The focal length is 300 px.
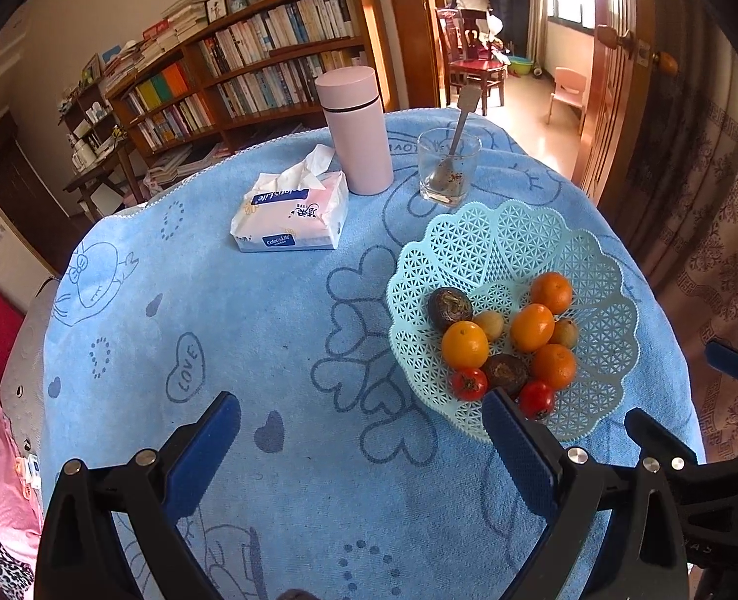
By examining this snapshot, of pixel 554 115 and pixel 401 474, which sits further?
pixel 554 115

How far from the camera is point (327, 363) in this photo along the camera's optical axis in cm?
26.4

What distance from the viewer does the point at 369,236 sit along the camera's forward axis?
327mm

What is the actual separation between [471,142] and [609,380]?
11.38 inches

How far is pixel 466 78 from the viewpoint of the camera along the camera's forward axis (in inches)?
83.18

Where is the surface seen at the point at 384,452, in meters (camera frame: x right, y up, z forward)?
(0.013, -0.119, 0.217)

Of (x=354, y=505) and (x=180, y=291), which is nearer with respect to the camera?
(x=354, y=505)

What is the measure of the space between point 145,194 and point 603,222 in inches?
90.79

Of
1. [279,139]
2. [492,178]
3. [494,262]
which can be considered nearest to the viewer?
[494,262]

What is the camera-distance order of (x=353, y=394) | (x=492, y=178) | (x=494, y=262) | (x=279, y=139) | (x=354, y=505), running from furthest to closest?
(x=279, y=139) → (x=492, y=178) → (x=494, y=262) → (x=353, y=394) → (x=354, y=505)

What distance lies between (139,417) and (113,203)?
297.5cm

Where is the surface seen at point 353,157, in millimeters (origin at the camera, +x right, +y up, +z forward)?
(-17, 166, 326)

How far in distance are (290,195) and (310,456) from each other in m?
0.264

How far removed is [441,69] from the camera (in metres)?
1.082

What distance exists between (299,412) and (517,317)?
0.200 metres

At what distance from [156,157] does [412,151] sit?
6.409 feet

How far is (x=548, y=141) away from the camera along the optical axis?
1.729m

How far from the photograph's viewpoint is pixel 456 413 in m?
0.193

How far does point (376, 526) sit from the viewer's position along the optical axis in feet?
0.607

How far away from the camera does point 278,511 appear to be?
19.9cm

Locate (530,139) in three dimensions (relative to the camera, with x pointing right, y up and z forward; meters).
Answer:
(1.180, 1.166, 1.748)

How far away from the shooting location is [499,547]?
0.514ft
